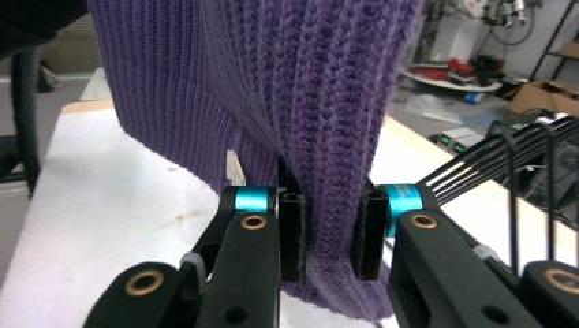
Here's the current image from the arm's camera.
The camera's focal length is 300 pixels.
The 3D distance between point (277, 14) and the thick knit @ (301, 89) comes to 1.9 cm.
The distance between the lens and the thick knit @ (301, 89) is 7.7 cm.
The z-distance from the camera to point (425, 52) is 281.1 cm.
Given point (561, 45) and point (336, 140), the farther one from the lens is point (561, 45).
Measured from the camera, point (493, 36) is 280.3 cm away.
